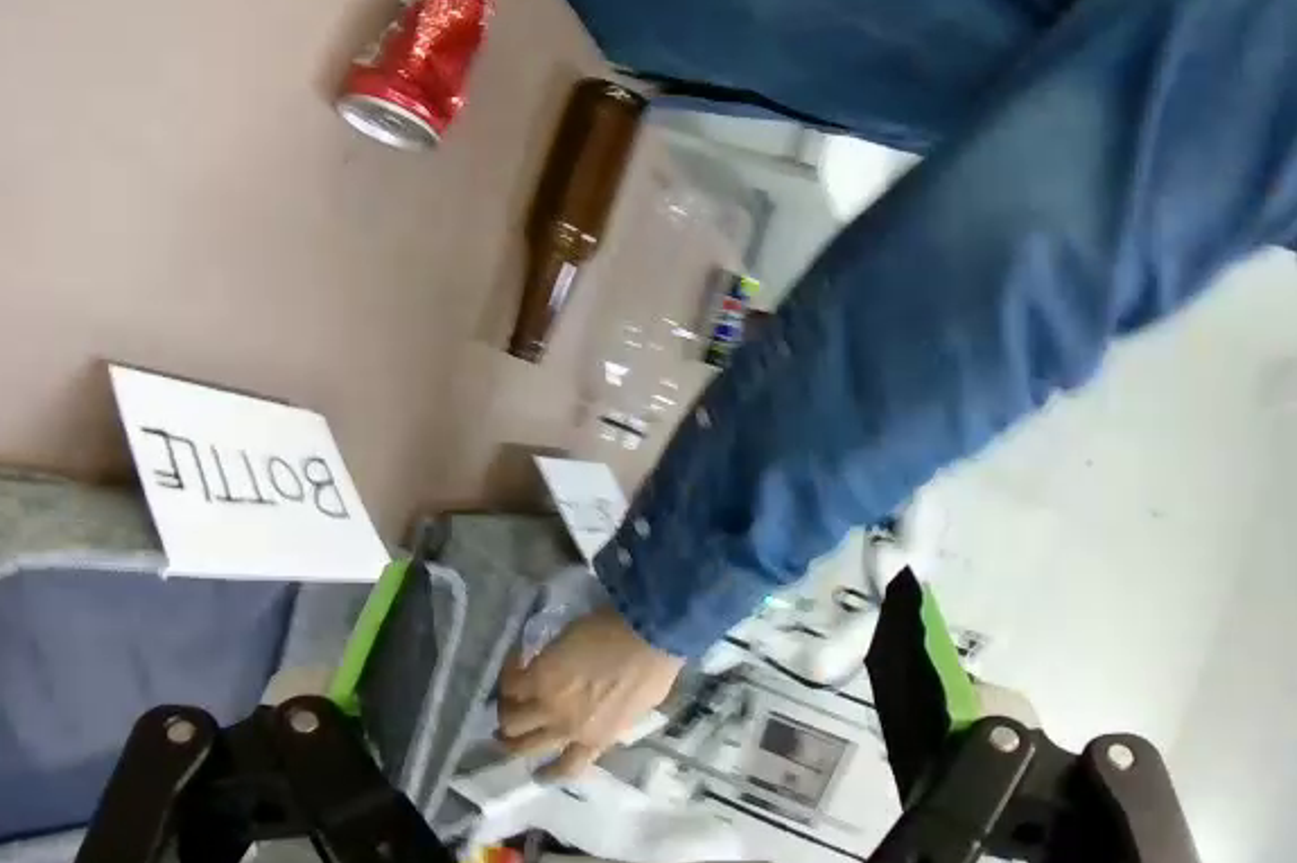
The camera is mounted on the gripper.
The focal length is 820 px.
**Question:** What does the brown bottle located at (572,215) measure lengthwise?
1) 195 millimeters
2) 312 millimeters
**Answer:** 1

**Question:** The brown bottle located at (572,215) width?
1) 52 millimeters
2) 34 millimeters
**Answer:** 1

**Question:** If I'm looking through this camera, how far away is the red can located at (419,23)?
1) 710 millimeters
2) 352 millimeters
3) 175 millimeters
4) 1432 millimeters
**Answer:** 2

**Question:** Range to the sleeve located at (959,285)?
1) 342 millimeters
2) 182 millimeters
3) 97 millimeters
**Answer:** 1

**Question:** Find the distance between the sleeve located at (959,285) and the brown bottle located at (572,215).
1) 265 millimeters
2) 572 millimeters
**Answer:** 1

